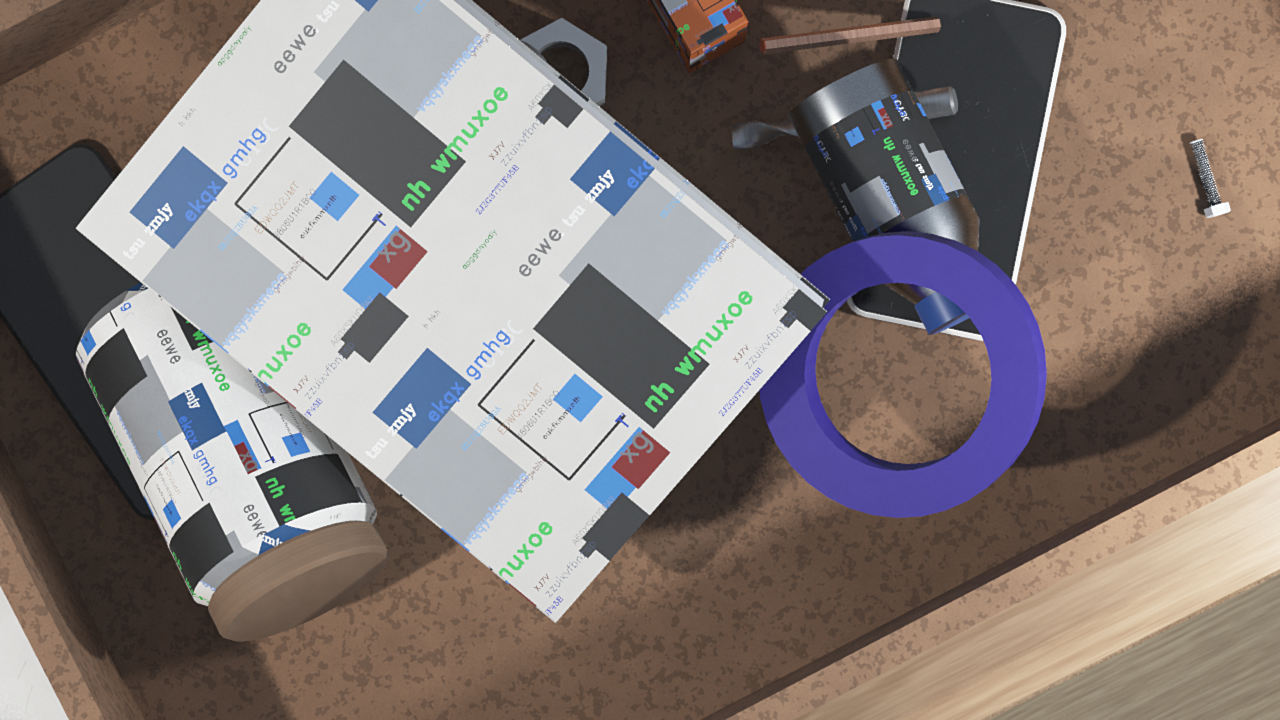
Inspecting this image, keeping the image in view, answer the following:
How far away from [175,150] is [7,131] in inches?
5.98

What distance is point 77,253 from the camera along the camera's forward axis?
1.853 m

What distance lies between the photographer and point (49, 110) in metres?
1.863

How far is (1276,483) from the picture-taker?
6.098 feet

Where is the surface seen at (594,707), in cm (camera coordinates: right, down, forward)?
(-1.9, 14.7, 185.2)

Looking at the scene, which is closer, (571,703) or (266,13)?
(266,13)

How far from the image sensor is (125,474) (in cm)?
184.8

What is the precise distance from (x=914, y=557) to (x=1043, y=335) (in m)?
0.109

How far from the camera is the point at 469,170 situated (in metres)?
1.728

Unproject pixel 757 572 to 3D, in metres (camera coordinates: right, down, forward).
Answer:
(0.050, 0.090, 1.854)

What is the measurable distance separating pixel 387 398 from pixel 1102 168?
0.330 metres

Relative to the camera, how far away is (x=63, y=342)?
1.851m

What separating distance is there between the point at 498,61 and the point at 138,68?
0.709 ft

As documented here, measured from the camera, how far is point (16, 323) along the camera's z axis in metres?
1.851

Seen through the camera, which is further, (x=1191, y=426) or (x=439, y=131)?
(x=1191, y=426)

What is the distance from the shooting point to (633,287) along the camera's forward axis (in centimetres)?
173.2
